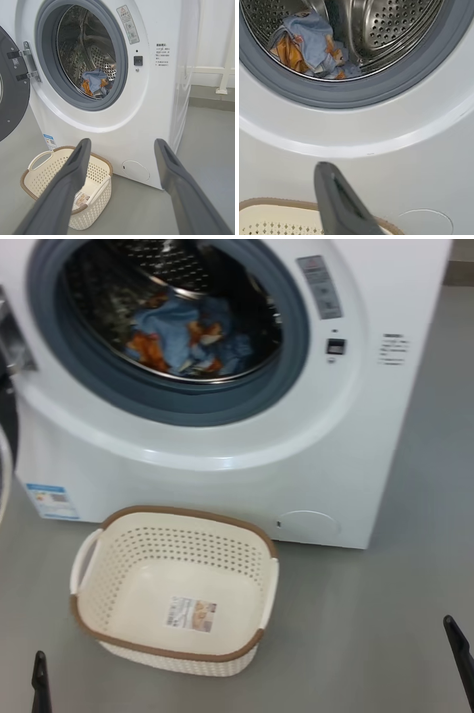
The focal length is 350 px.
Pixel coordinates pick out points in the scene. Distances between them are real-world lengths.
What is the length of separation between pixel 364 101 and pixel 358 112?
0.061 feet

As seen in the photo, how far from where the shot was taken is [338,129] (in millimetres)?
534

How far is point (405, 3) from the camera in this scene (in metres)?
0.746

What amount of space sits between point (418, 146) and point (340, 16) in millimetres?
368

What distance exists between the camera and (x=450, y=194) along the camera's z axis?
0.586 meters

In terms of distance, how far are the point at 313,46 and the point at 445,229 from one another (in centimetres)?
36.8

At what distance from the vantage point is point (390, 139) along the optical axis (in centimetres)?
54.4

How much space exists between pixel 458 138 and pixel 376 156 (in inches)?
4.35

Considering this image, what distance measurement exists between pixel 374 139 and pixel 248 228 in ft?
0.812

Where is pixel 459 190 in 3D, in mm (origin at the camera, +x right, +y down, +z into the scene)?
(147, 109, 582)

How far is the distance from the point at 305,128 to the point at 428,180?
198 millimetres

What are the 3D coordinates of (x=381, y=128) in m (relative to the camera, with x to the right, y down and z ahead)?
(0.033, 0.017, 0.536)

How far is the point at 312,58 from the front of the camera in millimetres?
564

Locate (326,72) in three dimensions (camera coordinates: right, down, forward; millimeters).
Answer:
(-52, -77, 608)

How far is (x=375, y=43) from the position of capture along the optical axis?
79.0 cm

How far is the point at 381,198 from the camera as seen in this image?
586 mm

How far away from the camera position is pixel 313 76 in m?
0.570

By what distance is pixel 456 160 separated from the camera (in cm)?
55.2
